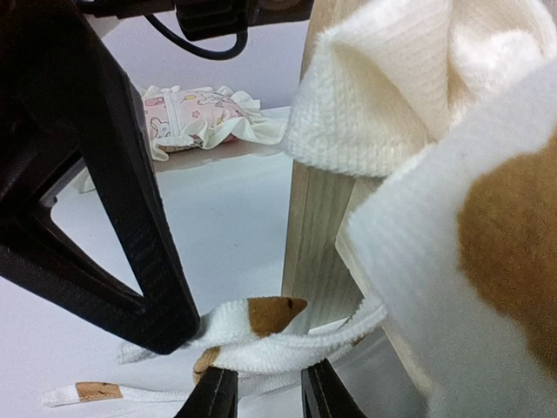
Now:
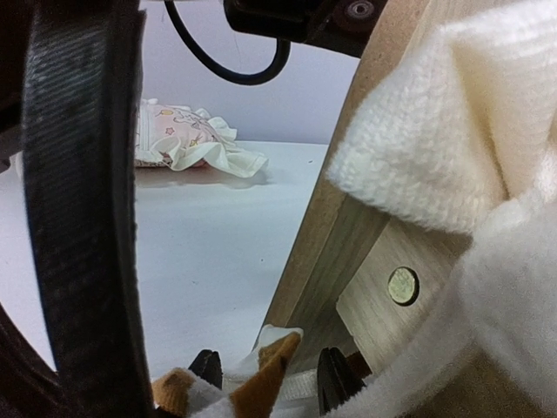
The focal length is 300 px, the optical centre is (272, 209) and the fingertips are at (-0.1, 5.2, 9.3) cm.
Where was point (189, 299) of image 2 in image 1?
[233, 259]
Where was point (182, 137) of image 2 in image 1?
[208, 117]
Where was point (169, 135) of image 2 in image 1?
[195, 118]
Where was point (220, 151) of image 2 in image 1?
[245, 124]
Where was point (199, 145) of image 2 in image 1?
[225, 122]
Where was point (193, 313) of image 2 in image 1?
[238, 271]
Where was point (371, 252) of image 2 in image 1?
[351, 197]
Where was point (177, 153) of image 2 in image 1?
[206, 133]
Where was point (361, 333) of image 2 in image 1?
[354, 266]
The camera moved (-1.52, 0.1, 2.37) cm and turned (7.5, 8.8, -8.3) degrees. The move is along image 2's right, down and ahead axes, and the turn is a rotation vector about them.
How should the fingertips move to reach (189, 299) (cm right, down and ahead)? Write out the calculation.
Match in image 1: (233, 259)
Lens distortion: too large to triangulate
Depth by eye ≈ 17.5 cm
Right of the camera ≈ -5.1 cm
Down from the camera ≈ 5.5 cm
From the fingertips = (right, down, depth) - fingertips = (-5.1, 5.5, 17.5) - (-0.1, 5.2, 9.3) = (-5.0, 0.3, 8.2) cm
Between the fingers? no
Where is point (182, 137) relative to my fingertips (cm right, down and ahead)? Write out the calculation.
Match in image 1: (208, 117)
Lens distortion: small
Without the rotation = (208, 117) rotated by (-7.5, -8.8, 8.3) degrees = (173, 144)
Disparity in x = 173 - 182 = -9 px, too small to triangulate
Depth by eye ≈ 30.5 cm
Right of the camera ≈ -9.7 cm
Down from the camera ≈ -7.8 cm
From the fingertips = (right, down, depth) - fingertips = (-9.7, -7.8, 30.5) - (-0.1, 5.2, 9.3) = (-9.6, -13.0, 21.2) cm
Between the fingers? no
